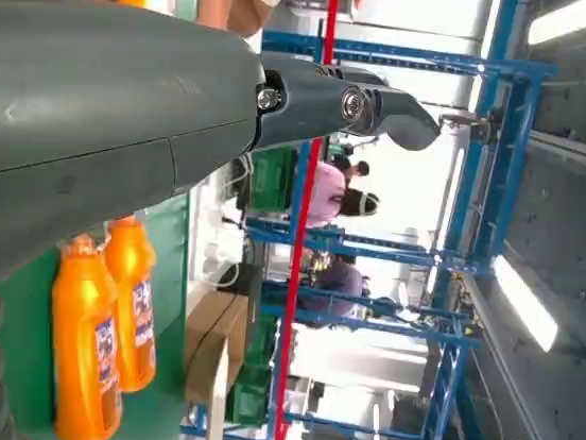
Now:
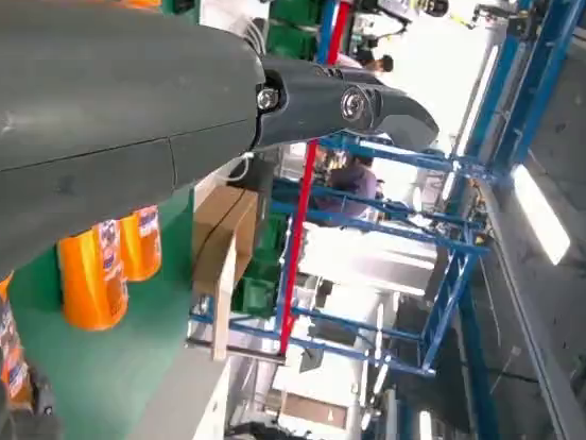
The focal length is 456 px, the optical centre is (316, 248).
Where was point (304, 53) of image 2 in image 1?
[286, 164]
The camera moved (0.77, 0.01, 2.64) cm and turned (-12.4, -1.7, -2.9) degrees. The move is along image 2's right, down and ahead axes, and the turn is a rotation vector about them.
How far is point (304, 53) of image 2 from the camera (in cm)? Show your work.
Same point in image 1: (286, 164)
Lens distortion: small
Corrected for the turn = (286, 164) rotated by (12.4, 1.7, 2.9) degrees = (305, 55)
Parallax in y = 55 - 53 = 2 px, too small to triangulate
Depth by eye ~ 213.9 cm
